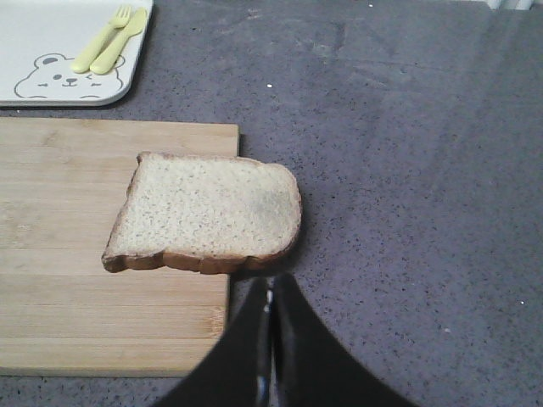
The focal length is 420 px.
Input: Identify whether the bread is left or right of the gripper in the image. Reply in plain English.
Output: Left for the bread.
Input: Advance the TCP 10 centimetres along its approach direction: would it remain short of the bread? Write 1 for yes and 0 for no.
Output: 1
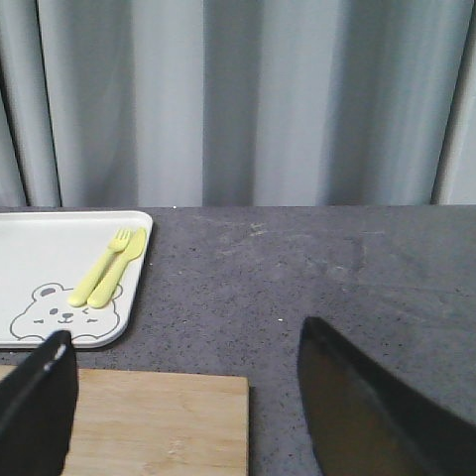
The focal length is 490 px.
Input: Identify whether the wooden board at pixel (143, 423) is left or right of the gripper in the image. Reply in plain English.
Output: Left for the wooden board at pixel (143, 423).
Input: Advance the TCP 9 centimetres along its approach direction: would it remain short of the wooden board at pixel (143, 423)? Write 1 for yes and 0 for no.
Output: 1
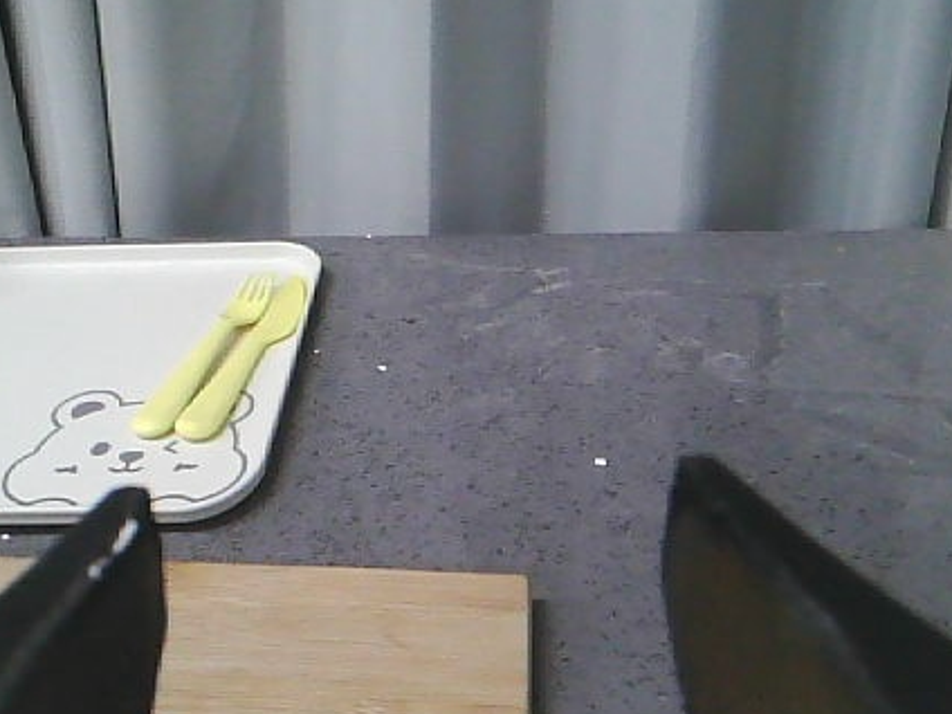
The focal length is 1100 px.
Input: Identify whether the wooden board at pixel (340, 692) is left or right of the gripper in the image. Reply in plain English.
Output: Left for the wooden board at pixel (340, 692).
